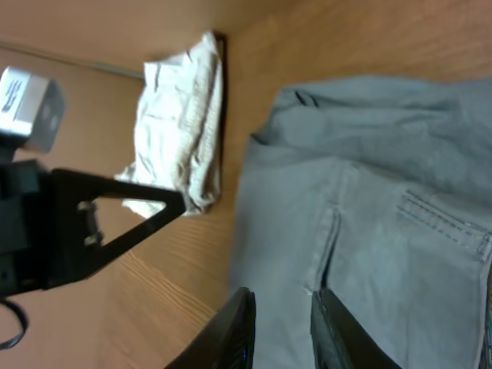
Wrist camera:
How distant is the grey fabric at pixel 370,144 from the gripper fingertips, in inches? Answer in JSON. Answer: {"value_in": 6.9}
